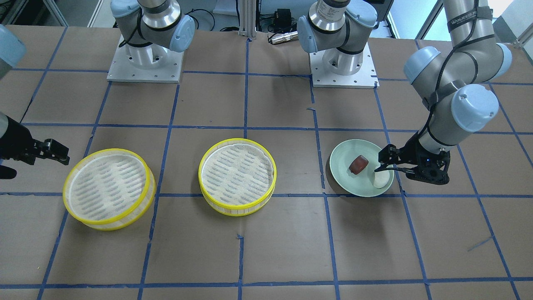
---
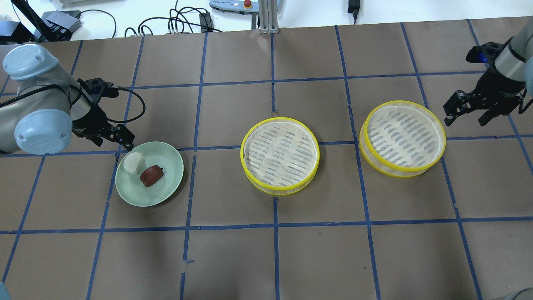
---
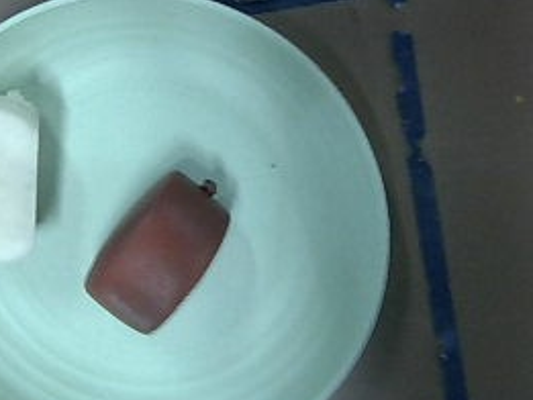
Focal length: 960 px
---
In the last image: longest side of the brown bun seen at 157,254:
6.1 centimetres.
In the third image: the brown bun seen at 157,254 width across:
3.5 centimetres.
